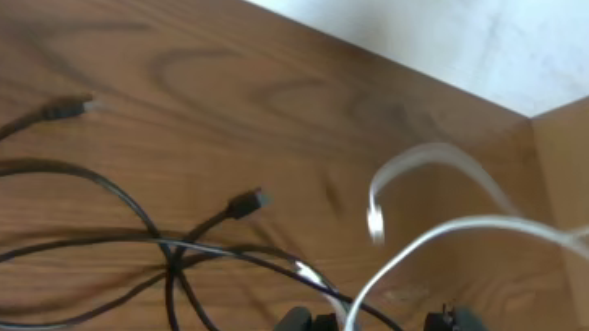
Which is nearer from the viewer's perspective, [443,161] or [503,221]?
[443,161]

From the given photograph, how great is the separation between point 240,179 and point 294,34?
0.635 feet

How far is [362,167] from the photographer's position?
60.0 centimetres

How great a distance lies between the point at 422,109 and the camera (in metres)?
0.728

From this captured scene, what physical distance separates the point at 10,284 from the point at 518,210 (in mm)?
746

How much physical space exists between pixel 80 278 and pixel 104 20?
0.198m

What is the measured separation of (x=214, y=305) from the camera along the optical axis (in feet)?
1.405

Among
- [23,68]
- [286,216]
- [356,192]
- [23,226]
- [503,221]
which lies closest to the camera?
[23,226]

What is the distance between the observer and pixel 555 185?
3.118 feet

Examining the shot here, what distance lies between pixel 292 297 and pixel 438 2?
0.358m

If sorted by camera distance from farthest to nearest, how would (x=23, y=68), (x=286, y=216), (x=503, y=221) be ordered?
(x=503, y=221), (x=286, y=216), (x=23, y=68)

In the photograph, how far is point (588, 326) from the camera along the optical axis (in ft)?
2.900

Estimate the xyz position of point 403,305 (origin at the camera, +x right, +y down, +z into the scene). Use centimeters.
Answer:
(12.2, 15.6, 58.1)

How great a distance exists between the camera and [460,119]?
31.45 inches

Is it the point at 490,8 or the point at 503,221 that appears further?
the point at 503,221

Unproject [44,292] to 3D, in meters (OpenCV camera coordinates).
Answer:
(-0.151, 0.078, 0.355)

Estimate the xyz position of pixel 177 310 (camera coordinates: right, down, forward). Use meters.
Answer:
(-0.083, 0.106, 0.408)

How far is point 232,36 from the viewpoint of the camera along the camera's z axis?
20.55 inches

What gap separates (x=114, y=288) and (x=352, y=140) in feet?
1.016

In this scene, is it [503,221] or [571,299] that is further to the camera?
[571,299]

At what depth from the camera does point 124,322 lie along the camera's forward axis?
38.0cm

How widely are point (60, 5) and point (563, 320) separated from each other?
33.85 inches

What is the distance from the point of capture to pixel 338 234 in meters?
0.543
